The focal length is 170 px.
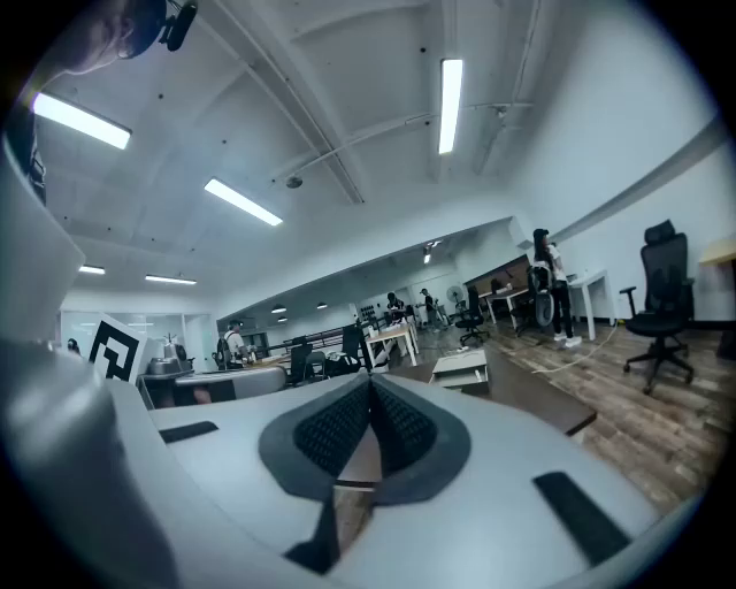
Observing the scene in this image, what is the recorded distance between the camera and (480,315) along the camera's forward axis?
3.190m

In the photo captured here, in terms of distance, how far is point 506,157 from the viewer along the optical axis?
2.079m

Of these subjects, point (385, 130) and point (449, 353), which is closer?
point (385, 130)

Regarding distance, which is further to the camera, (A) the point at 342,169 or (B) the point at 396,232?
(B) the point at 396,232

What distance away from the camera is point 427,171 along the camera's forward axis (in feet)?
9.400

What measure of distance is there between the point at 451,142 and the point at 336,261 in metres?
2.722

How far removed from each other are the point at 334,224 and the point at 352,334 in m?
2.217

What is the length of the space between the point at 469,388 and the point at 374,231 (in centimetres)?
309.0

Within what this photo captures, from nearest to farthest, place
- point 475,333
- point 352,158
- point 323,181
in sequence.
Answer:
point 352,158 → point 323,181 → point 475,333

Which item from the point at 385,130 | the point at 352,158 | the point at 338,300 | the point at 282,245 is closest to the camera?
the point at 385,130

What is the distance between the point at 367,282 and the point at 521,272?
4.009 m

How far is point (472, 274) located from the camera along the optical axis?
4900mm

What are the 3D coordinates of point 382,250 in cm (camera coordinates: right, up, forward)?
(23.3, 76.6, 315.4)

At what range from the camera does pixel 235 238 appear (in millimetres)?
3389

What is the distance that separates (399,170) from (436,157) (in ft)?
2.284

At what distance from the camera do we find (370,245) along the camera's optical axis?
3220 mm

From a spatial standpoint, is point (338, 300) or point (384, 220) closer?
point (384, 220)

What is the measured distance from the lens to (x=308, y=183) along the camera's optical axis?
2.707 metres

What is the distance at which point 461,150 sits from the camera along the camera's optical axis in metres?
2.224

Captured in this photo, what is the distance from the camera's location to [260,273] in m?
3.867

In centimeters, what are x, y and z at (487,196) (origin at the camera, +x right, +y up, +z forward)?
(217.1, 177.0, 262.5)

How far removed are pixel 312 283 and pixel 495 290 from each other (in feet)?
15.922

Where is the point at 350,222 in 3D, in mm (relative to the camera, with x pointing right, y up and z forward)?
(-394, 1388, 3343)
